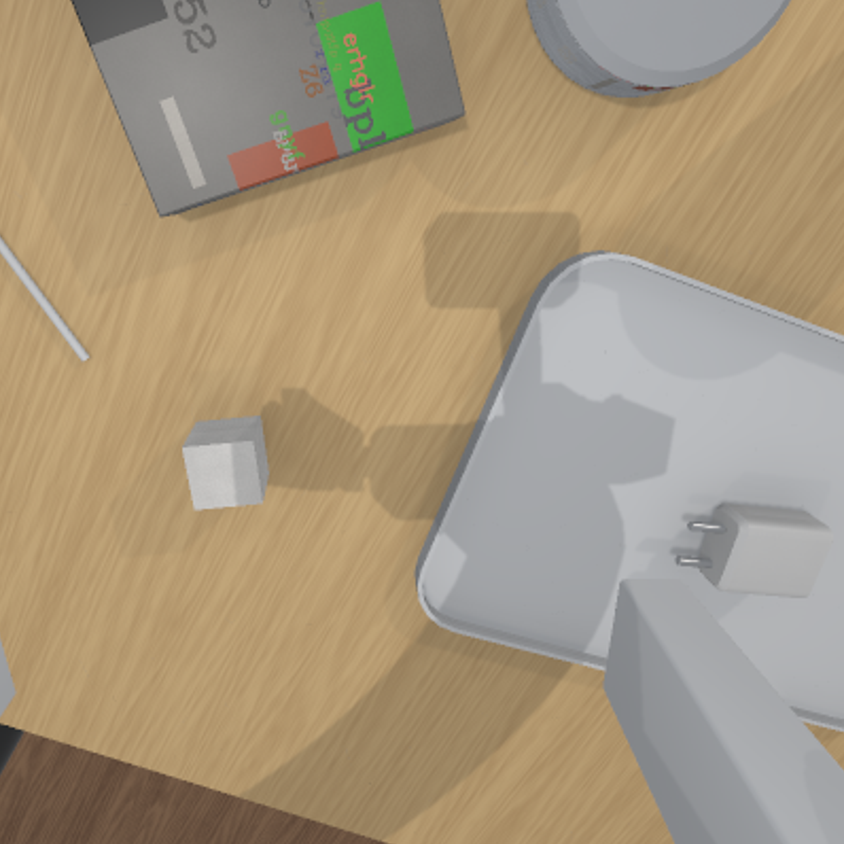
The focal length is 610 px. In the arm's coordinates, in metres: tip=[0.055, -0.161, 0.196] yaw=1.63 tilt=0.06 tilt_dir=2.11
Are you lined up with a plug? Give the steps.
Plug: at (762, 550)
Going straight down, the gripper lands at: (320, 347)
Offset right in the image ≈ 0.197 m
Offset up in the image ≈ -0.093 m
Image right, in the arm's axes = (cos(yaw), sin(yaw)) = (cos(1.63), sin(1.63)) = (-0.059, 0.998)
Image up, in the arm's axes = (-sin(yaw), cos(yaw)) = (-0.998, -0.059)
Move = offset right × image right + offset up × image up = 0.197 × (-0.059, 0.998) + (-0.093) × (-0.998, -0.059) = (0.081, 0.202) m
New position = tip + move = (0.055, -0.161) + (0.081, 0.202) = (0.136, 0.041) m
Distance to move = √(0.081² + 0.202²) = 0.218 m
Lined up (within 0.02 m)? 0.218 ≥ 0.02, so no
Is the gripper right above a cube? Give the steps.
Cube: at (225, 463)
Going straight down, the gripper lands at: (320, 347)
Offset right in the image ≈ -0.039 m
Offset up in the image ≈ -0.040 m
Image right, in the arm's axes = (cos(yaw), sin(yaw)) = (cos(1.63), sin(1.63)) = (-0.059, 0.998)
Image up, in the arm's axes = (-sin(yaw), cos(yaw)) = (-0.998, -0.059)
Move = offset right × image right + offset up × image up = -0.039 × (-0.059, 0.998) + (-0.040) × (-0.998, -0.059) = (0.042, -0.037) m
New position = tip + move = (0.055, -0.161) + (0.042, -0.037) = (0.097, -0.198) m
Distance to move = √(0.042² + (-0.037)²) = 0.056 m
Lined up (within 0.02 m)? 0.056 ≥ 0.02, so no
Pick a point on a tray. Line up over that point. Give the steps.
Tray: at (709, 423)
Going straight down, the gripper lands at: (320, 347)
Offset right in the image ≈ 0.177 m
Offset up in the image ≈ -0.040 m
Image right, in the arm's axes = (cos(yaw), sin(yaw)) = (cos(1.63), sin(1.63)) = (-0.059, 0.998)
Image up, in the arm's axes = (-sin(yaw), cos(yaw)) = (-0.998, -0.059)
Move = offset right × image right + offset up × image up = 0.177 × (-0.059, 0.998) + (-0.040) × (-0.998, -0.059) = (0.029, 0.179) m
New position = tip + move = (0.055, -0.161) + (0.029, 0.179) = (0.084, 0.018) m
Distance to move = √(0.029² + 0.179²) = 0.181 m
Lined up before moving (within 0.02 m)? 0.181 ≥ 0.02, so no
